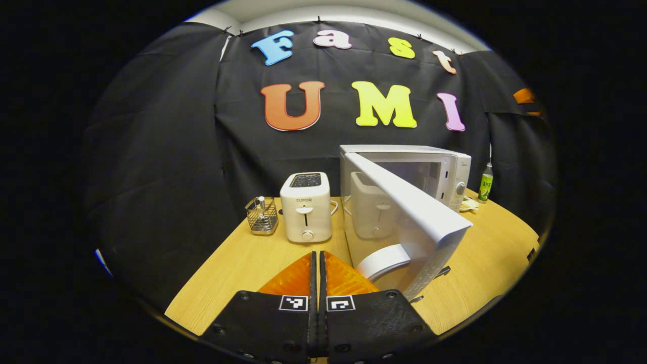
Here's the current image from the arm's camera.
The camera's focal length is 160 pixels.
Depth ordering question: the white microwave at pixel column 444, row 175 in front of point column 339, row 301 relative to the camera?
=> no
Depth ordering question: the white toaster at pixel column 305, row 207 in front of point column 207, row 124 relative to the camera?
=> yes
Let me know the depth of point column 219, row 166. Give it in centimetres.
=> 68.9 centimetres
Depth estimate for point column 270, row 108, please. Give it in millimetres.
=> 671 millimetres
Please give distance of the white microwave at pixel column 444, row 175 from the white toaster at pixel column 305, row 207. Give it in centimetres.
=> 42.2 centimetres
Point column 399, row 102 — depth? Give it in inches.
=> 27.4 inches
